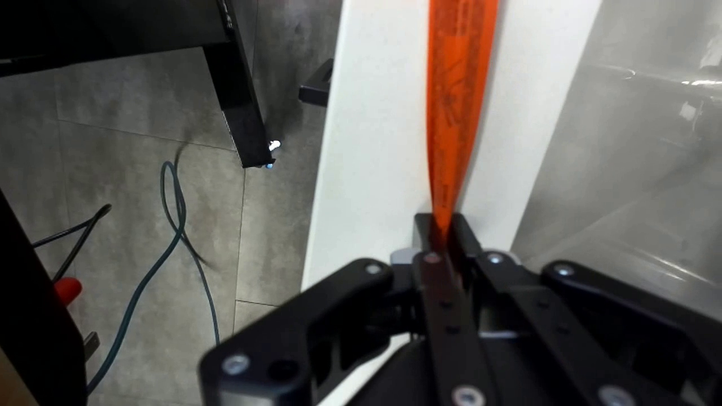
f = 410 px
From where the picture was taken, the counter at (384, 157) is about 15.8 cm away.
From where the picture was taken, the spot at (667, 205) is about 36.2 cm away.
From where the picture was taken, the spot at (575, 240) is about 37.6 cm away.
From where the picture was taken, the spot at (212, 326) is about 127.4 cm away.
